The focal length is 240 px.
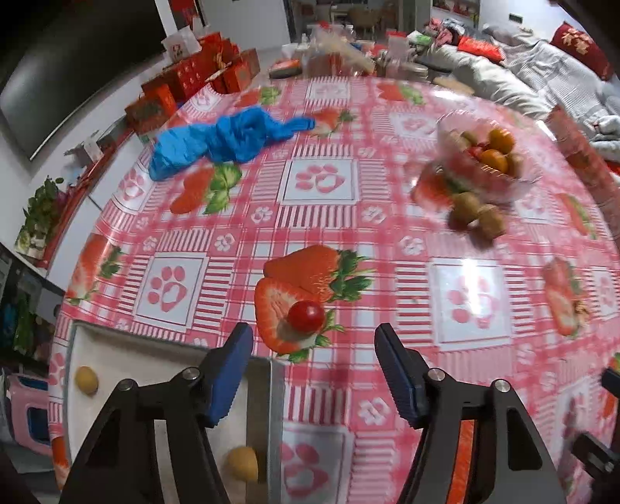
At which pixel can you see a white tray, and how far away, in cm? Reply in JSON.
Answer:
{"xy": [147, 368], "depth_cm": 14.5}

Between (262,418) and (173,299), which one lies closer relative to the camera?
(262,418)

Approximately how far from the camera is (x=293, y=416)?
0.130 m

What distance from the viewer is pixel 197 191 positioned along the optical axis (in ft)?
0.785

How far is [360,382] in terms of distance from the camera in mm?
137

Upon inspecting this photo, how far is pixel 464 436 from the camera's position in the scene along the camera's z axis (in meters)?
0.105

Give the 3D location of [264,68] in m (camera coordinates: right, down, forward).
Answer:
(-0.570, -2.324, 2.078)

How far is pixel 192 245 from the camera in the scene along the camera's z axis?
203 millimetres

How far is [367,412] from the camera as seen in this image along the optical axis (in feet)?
0.415

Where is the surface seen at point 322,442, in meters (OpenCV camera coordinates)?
(0.006, 0.111, 0.120)

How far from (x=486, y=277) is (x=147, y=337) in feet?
0.837

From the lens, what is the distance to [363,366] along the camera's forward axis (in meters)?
0.141

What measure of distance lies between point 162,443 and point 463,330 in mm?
240

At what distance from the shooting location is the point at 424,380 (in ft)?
0.231

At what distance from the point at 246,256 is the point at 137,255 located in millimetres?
135

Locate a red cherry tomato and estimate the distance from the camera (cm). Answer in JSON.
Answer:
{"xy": [305, 316], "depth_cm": 14.5}

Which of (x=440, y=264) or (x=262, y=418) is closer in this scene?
(x=262, y=418)

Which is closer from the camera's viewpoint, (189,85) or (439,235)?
(439,235)

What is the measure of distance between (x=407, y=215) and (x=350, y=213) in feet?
0.164
